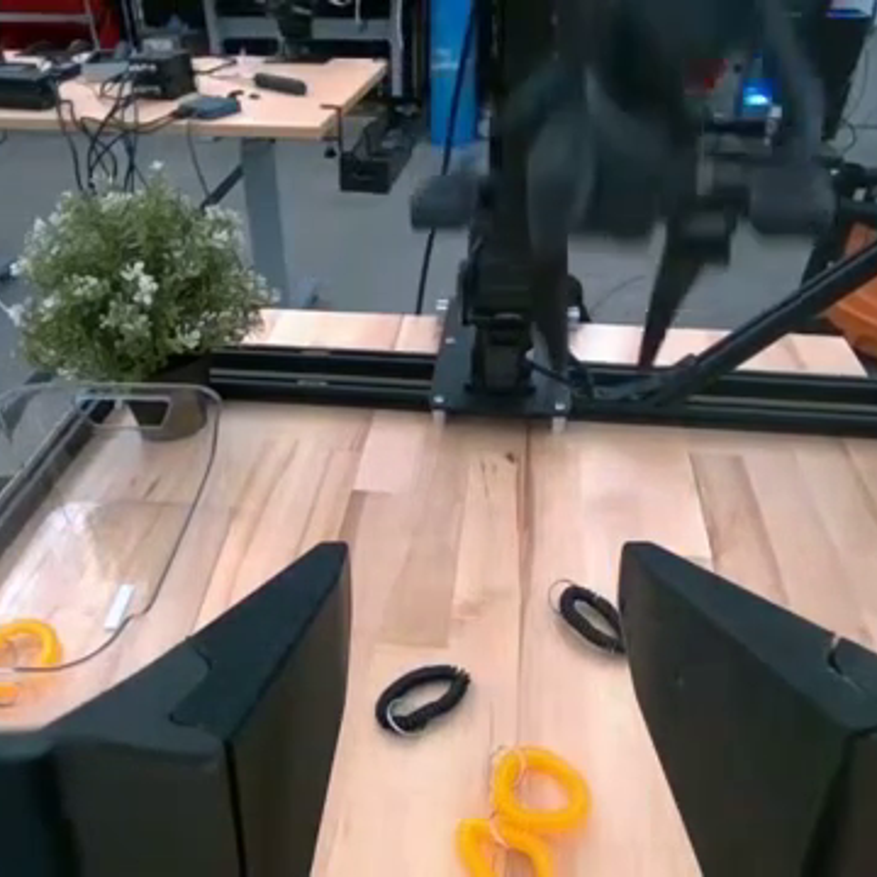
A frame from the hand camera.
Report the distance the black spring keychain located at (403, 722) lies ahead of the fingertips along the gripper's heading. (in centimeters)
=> It's 28.7 cm.
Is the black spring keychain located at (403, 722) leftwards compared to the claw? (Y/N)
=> Y
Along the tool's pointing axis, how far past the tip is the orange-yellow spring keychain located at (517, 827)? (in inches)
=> Still 8.8 in.
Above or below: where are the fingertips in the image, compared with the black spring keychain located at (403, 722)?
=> The fingertips appear above the black spring keychain located at (403, 722) in the image.
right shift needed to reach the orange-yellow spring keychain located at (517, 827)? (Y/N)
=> Y
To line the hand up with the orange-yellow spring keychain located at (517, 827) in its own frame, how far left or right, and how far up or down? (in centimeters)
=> Go 4.1 cm to the right and 27.5 cm down.
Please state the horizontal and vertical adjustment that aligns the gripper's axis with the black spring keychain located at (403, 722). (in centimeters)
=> The in-plane displacement from the gripper axis to the black spring keychain located at (403, 722) amounts to 2.0 cm to the left and 25.8 cm down.
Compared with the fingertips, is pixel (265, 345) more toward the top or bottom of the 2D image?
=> Pixel (265, 345) is closer to the top edge than the fingertips.
